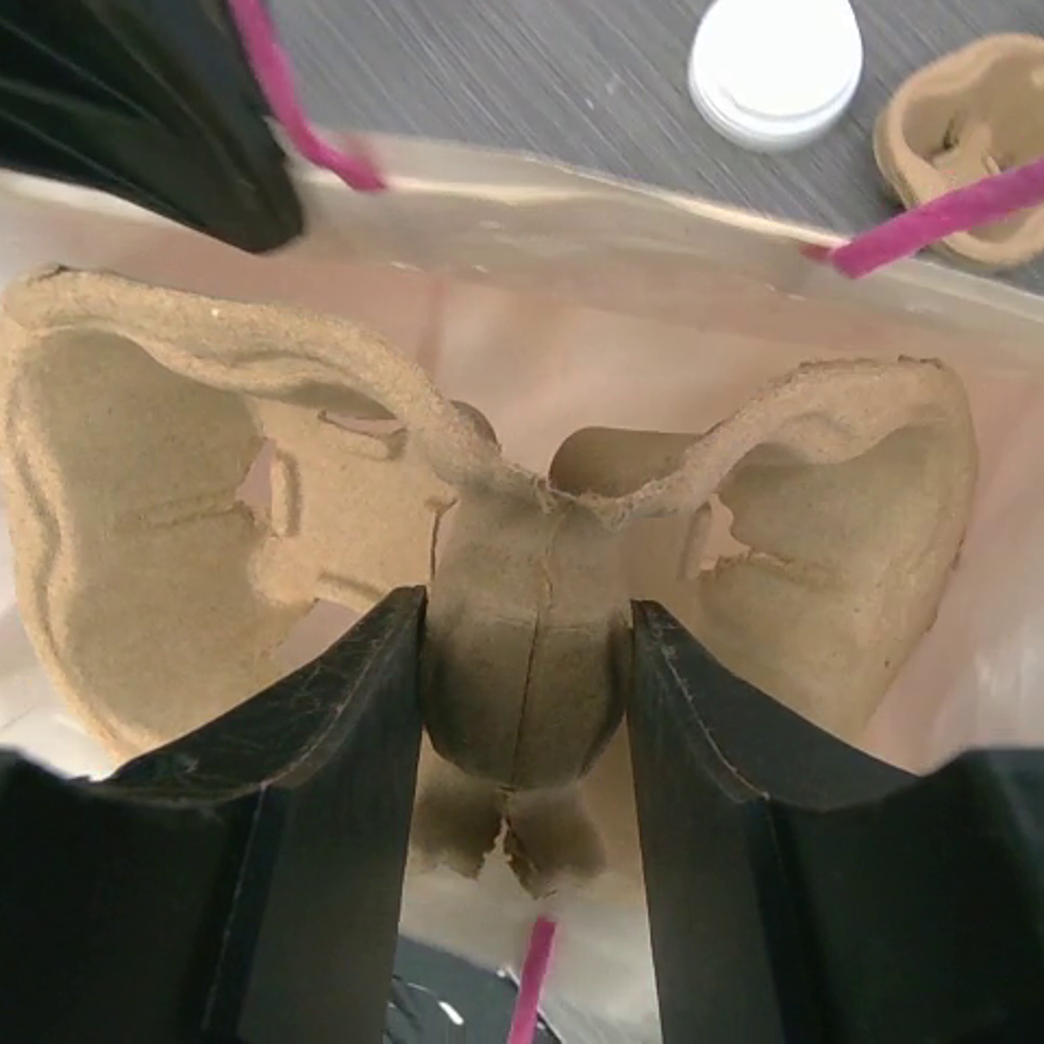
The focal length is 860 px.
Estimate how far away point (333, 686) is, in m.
0.101
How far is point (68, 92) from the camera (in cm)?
11.5
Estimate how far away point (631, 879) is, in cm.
14.4
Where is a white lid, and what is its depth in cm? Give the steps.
Position in the image: (777, 64)
Endpoints: (690, 75), (860, 75)
Size in the image = 860 − 690 = 170 px
Real size ≈ 8.8 cm
Depth = focal length × real size ÷ size in the image = 860 × 8.8 ÷ 170 = 44.5 cm
